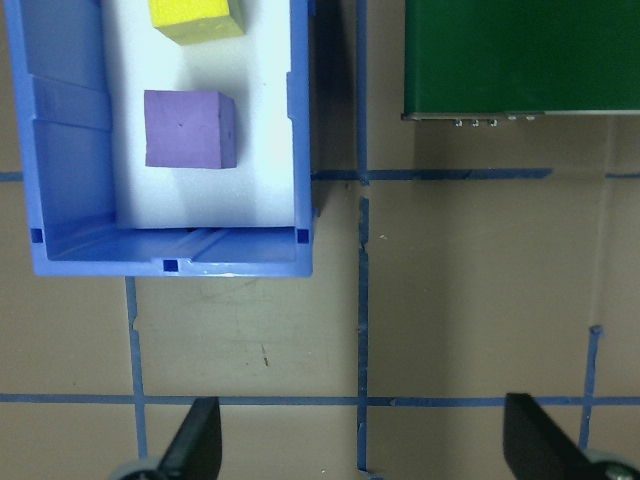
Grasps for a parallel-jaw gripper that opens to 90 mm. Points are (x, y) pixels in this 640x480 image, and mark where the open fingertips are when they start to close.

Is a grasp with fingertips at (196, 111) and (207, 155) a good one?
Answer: No

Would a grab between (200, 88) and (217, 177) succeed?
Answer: Yes

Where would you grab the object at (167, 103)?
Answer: [[193, 83], [197, 181]]

